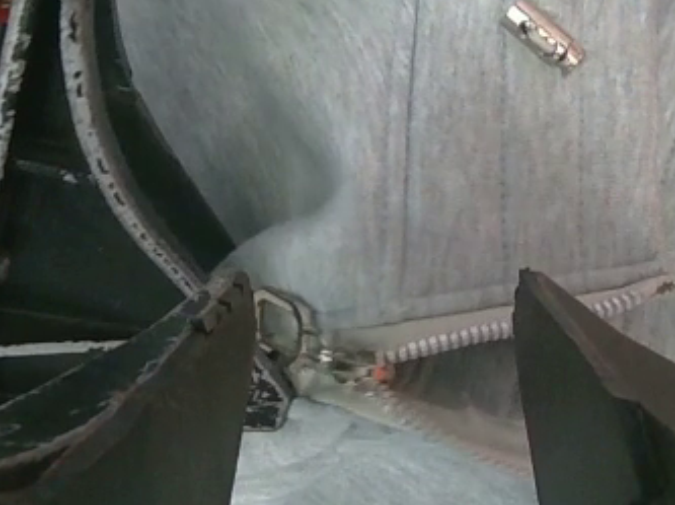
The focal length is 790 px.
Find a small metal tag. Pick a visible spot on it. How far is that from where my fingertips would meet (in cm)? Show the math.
Where the fingertips would meet: pixel (384, 288), depth ≈ 14.9 cm
Small metal tag: pixel (544, 37), depth ≈ 20.0 cm
Forward = object depth − fingertip depth = 20.0 − 14.9 = 5.1 cm
Right of the fingertips ≈ 4.0 cm
Down from the fingertips ≈ -5.7 cm
Straight-line distance = √(forward² + right² + down²) = √(5.1² + 4.0² + (-5.7)²) = 8.6 cm
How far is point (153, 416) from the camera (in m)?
0.08
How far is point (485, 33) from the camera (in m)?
0.20
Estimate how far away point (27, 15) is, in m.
0.14
